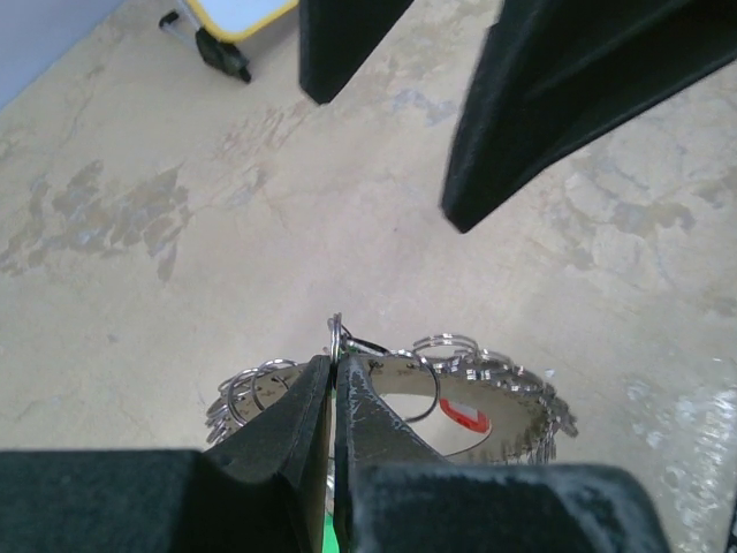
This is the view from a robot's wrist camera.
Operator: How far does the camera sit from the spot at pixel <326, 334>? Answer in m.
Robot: 0.31m
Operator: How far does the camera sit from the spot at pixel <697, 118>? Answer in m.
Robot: 0.35m
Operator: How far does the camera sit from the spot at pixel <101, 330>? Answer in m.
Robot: 0.35m
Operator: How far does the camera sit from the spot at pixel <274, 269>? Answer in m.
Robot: 0.35m
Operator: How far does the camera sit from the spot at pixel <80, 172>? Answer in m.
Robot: 0.44m
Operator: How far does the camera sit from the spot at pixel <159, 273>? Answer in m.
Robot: 0.37m
